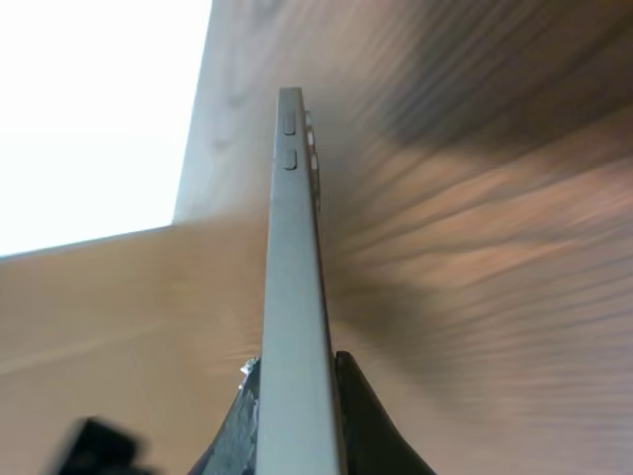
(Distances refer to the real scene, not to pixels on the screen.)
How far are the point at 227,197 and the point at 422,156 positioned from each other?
13.34 inches

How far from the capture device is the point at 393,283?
0.25 metres

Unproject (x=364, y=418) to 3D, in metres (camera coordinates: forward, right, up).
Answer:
(0.067, 0.007, -0.028)

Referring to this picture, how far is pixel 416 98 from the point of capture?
0.21m

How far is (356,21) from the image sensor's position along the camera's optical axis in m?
0.23

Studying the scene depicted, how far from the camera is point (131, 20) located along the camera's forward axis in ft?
1.37

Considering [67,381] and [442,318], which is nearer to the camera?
[442,318]

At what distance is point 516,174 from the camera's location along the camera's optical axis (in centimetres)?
16.8

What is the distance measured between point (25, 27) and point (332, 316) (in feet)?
1.28

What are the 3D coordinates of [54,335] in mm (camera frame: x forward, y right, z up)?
(788, -501, -188)

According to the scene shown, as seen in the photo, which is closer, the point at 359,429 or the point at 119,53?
the point at 359,429

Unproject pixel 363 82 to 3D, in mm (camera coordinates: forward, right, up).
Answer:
(239, 26, 86)

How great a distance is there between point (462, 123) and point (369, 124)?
0.217ft

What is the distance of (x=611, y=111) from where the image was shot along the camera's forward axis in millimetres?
135

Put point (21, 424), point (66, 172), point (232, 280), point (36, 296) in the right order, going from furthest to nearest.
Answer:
1. point (36, 296)
2. point (21, 424)
3. point (66, 172)
4. point (232, 280)

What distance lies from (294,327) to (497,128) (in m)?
0.14

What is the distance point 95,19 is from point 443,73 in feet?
1.22

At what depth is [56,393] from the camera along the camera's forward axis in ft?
2.50

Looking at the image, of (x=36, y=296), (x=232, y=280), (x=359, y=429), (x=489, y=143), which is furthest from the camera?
(x=36, y=296)

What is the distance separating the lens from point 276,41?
0.32 m

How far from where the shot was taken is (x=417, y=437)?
0.26 m

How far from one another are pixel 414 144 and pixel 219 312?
51.3 cm

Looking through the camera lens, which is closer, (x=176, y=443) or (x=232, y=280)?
(x=232, y=280)
